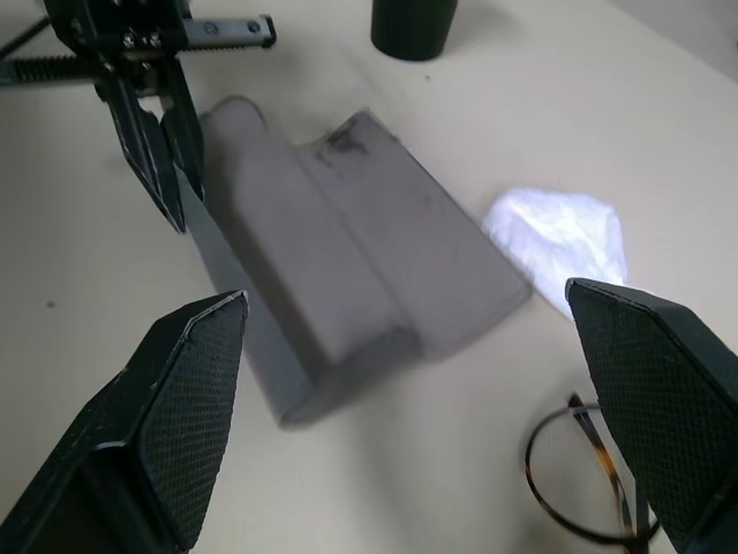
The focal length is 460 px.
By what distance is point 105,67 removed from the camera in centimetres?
19.3

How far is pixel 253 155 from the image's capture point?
0.248 m

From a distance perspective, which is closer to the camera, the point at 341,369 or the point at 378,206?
the point at 341,369

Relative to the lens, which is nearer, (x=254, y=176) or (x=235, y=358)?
(x=235, y=358)

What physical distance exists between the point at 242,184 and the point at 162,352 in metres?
0.179

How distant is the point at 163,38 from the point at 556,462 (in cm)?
23.3

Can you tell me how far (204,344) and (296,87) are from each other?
0.271 meters

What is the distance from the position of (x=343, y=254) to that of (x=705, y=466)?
17.3 centimetres

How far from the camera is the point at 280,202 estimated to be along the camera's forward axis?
0.232 meters

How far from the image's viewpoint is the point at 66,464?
5.3 centimetres

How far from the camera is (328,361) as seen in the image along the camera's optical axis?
185 millimetres

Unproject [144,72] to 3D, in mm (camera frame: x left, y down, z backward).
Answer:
(99, -92, -204)

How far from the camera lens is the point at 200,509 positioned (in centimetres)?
7.2

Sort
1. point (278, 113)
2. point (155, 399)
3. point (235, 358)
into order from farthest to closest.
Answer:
point (278, 113)
point (235, 358)
point (155, 399)

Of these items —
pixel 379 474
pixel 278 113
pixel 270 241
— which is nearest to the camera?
pixel 379 474

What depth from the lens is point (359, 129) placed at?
28.6 centimetres

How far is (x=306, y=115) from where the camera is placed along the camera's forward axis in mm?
288

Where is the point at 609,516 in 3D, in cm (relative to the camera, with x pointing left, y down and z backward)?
(-8.8, 8.6, -16.1)

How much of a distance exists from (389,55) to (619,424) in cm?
33.4

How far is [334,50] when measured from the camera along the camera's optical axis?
0.350 m

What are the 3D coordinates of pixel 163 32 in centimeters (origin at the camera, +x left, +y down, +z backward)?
(8.4, -10.2, -19.0)

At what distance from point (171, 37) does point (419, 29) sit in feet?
0.665

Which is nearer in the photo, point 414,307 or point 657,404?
point 657,404
